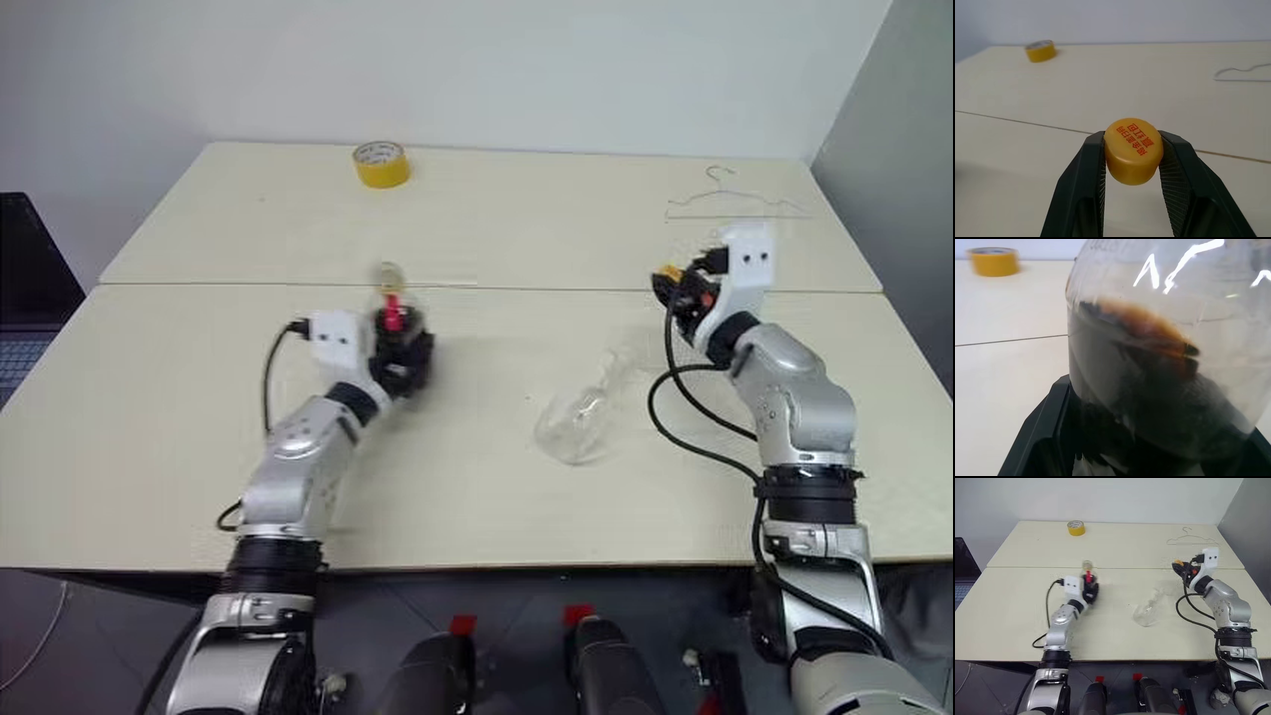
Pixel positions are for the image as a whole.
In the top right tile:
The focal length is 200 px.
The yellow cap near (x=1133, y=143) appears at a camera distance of 3 inches.
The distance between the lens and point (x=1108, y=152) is 3 inches.
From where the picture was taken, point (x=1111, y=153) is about 3 inches away.
